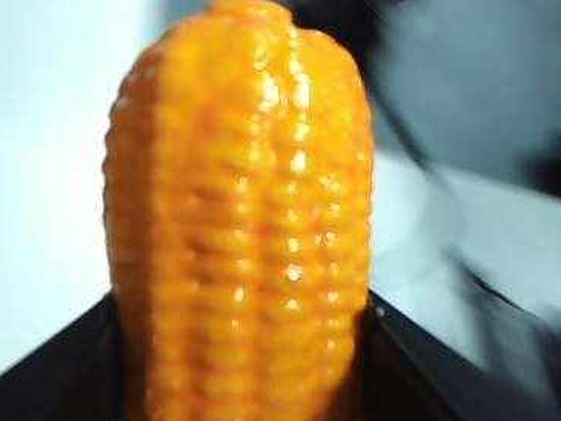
Query: Locate the corn with one point.
Result: (240, 263)
